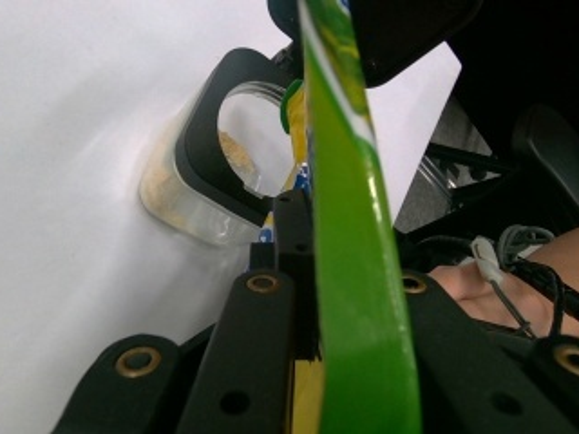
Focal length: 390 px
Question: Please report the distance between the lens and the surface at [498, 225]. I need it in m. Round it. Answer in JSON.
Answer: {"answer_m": 0.45}

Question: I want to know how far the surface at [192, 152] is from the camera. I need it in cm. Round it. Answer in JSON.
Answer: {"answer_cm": 16}

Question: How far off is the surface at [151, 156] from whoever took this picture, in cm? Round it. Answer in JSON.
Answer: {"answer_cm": 23}

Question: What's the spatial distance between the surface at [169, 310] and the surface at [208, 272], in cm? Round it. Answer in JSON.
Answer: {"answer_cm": 3}

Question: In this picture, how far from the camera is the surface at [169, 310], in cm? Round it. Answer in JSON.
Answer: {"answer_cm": 22}

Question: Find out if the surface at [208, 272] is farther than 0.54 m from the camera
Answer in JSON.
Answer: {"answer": false}

